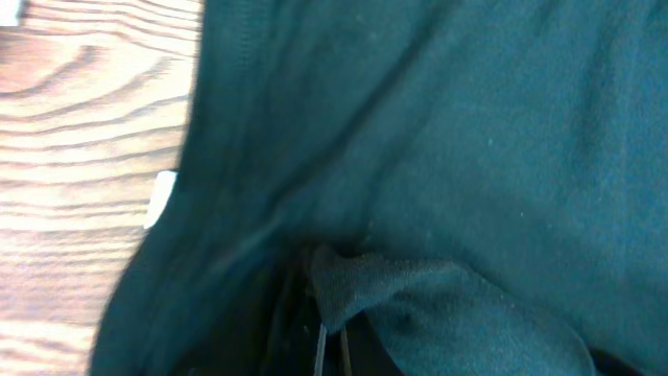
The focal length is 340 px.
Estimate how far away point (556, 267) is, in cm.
16.4
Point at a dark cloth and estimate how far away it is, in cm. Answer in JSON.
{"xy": [425, 130], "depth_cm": 15.6}
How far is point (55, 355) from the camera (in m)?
0.150
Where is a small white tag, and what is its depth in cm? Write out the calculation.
Pixel: (165, 179)
Edge pixels: (150, 226), (169, 170)
Apparent size = sqrt((169 - 150)^2 + (226 - 170)^2) = 59 px
Real size: about 2.7 cm
Depth = focal length * real size / apparent size = 340 * 2.7 / 59 = 15.6 cm
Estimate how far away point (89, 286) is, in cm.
14.9
